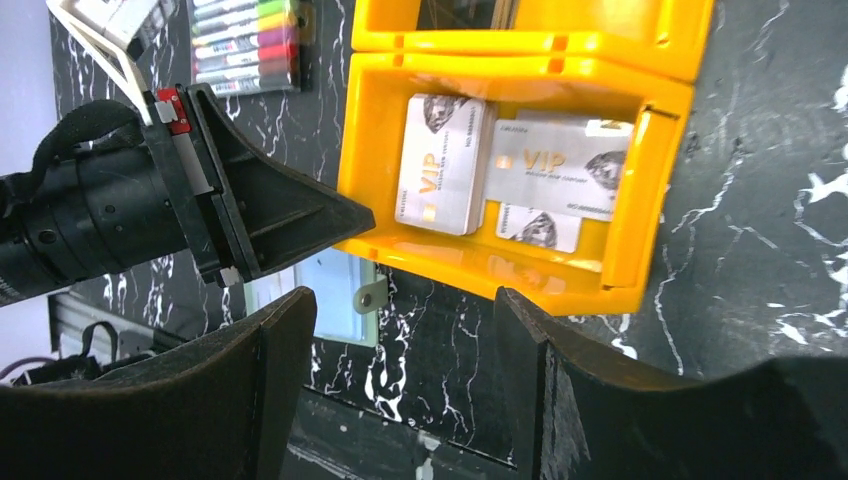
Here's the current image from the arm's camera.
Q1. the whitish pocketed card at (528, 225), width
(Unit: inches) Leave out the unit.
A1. 0.9

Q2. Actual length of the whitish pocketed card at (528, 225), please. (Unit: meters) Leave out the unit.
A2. 0.051

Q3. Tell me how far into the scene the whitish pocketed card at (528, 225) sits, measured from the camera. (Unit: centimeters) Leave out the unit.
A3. 27.2

